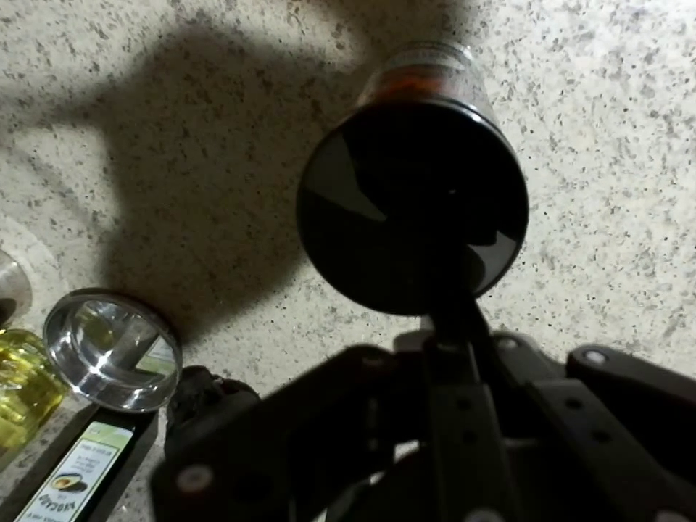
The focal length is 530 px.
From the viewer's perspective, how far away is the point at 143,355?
0.52 meters

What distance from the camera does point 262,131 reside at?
39.3 centimetres

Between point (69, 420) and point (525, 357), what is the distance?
1.817ft

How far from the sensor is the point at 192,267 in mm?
458

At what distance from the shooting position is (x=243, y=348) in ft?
1.61

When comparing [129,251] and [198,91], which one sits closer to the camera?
[198,91]

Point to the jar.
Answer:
[427,78]

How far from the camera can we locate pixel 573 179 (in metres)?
0.38

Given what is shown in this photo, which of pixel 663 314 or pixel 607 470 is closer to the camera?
pixel 607 470

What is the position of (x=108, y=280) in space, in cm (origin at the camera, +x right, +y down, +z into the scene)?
(-21.5, 1.7, 47.8)

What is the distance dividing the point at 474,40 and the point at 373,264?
229 millimetres

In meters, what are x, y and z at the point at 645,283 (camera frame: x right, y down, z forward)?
(0.227, 0.017, 0.406)

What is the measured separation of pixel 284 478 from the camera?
0.09m

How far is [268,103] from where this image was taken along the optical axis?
0.38 m

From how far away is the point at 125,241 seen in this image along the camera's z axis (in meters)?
0.46

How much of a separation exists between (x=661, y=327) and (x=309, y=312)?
284mm

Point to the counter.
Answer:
[626, 189]

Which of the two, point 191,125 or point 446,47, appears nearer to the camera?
point 446,47

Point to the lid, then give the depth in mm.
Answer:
(401,218), 176 mm

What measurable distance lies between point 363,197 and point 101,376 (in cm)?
43.2
